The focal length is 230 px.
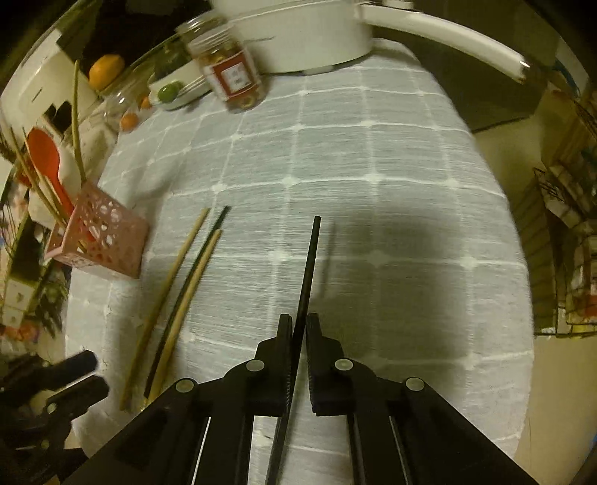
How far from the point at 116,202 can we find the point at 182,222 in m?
0.077

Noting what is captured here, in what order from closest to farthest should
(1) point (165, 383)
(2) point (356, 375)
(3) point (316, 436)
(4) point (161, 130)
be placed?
(2) point (356, 375) < (3) point (316, 436) < (1) point (165, 383) < (4) point (161, 130)

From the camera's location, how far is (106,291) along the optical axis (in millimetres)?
208

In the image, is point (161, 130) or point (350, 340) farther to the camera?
point (161, 130)

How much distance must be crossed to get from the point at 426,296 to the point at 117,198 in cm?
39.4

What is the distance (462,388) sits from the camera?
0.109 m

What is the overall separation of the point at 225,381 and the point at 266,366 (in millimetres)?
17

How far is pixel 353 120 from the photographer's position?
7.71 inches

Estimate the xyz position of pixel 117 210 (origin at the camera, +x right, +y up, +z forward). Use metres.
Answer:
(-0.182, 0.051, 0.171)

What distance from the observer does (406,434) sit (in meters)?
0.049

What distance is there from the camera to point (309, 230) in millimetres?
172

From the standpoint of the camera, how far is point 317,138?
19.8 centimetres

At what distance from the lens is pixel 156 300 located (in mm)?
186

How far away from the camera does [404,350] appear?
13.0 cm

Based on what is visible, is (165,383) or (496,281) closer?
(496,281)

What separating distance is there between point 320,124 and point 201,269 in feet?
0.594

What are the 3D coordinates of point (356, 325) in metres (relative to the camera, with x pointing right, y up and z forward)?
(0.036, -0.041, 0.143)

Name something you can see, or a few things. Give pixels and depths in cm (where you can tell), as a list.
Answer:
- grey checked counter (373, 156): 17.8 cm
- thin black chopstick (309, 260)
